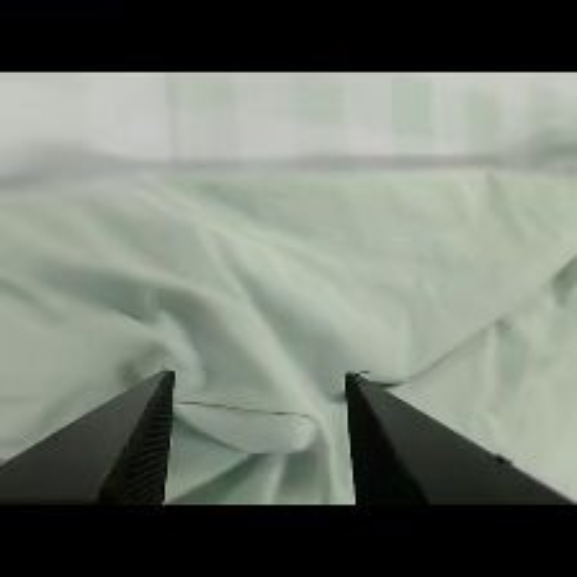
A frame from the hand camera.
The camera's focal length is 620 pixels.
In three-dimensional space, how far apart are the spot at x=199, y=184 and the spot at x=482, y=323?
9.4 inches
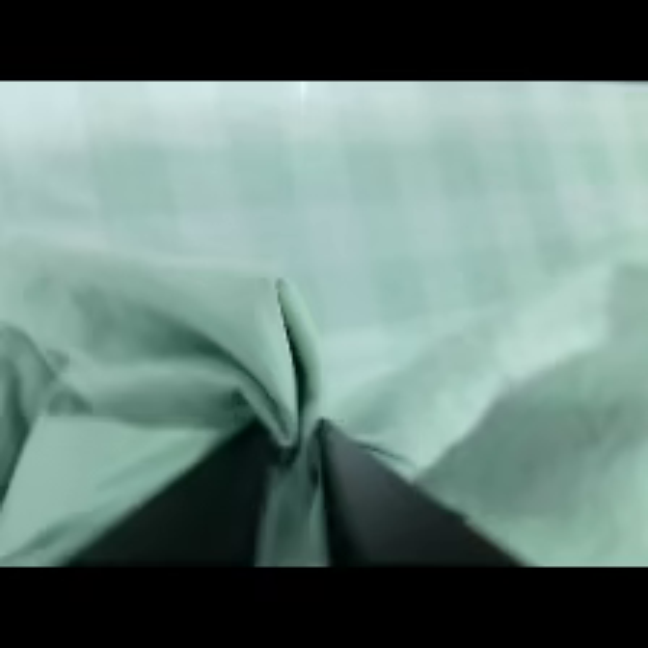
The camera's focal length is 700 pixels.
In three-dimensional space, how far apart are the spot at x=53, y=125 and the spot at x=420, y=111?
9.0 inches
